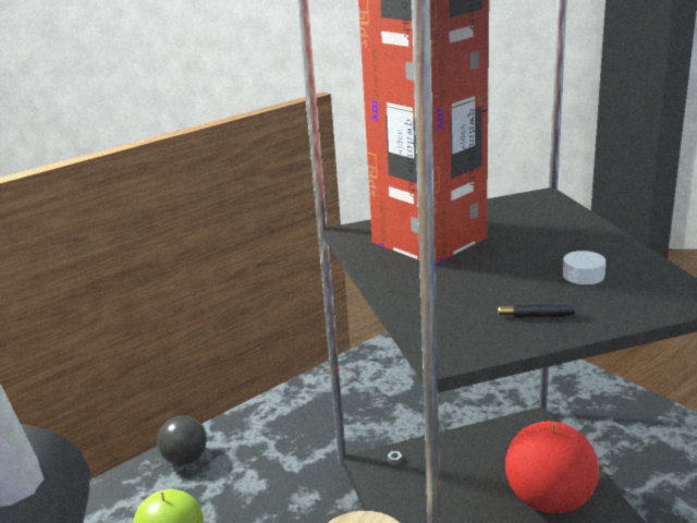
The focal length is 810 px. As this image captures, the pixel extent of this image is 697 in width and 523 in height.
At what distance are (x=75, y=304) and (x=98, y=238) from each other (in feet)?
0.30

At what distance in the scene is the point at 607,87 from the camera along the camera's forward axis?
9.114 feet

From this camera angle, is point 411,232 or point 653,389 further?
point 653,389

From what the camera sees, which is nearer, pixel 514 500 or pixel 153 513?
pixel 153 513

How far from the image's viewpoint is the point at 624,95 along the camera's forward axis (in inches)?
107.70

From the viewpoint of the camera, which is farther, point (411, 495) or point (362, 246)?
point (411, 495)

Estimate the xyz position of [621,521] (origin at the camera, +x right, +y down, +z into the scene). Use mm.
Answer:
(248, 237, 741)

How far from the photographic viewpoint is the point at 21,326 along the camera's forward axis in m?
1.03

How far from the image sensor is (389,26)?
0.60 meters

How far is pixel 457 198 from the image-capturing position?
649 millimetres

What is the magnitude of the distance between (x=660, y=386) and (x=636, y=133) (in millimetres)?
911

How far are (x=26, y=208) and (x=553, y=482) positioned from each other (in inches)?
26.85

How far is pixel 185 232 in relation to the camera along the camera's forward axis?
1141 mm

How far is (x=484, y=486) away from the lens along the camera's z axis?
31.26 inches

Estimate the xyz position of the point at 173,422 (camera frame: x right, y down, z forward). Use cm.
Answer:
(-18.3, 16.8, 85.2)

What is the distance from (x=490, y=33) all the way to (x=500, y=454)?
2246 millimetres

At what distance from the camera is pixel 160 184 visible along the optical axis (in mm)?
1093

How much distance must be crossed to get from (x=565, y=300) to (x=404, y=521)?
0.961ft

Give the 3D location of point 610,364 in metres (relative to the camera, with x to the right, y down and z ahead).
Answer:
(0.774, 0.304, 2.406)

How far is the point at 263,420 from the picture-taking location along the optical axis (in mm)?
931

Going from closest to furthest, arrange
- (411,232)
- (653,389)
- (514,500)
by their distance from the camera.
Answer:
(411,232) → (514,500) → (653,389)

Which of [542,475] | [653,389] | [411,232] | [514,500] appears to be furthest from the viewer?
[653,389]

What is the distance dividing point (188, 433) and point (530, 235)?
40.8 centimetres
